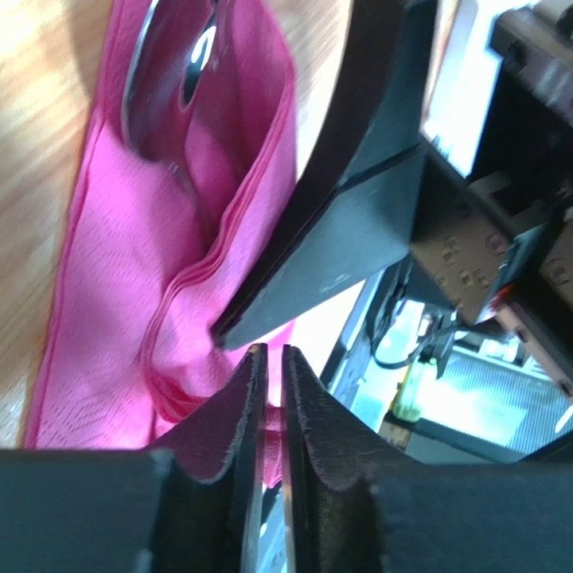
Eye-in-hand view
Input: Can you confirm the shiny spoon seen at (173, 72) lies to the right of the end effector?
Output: no
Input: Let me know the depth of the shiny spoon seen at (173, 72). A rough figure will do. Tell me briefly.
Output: The shiny spoon seen at (173, 72) sits about 4 inches away.
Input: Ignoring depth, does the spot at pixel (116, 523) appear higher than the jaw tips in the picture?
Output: No.
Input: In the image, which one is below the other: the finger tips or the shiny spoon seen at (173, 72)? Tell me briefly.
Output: In the image, the finger tips are below the shiny spoon seen at (173, 72).
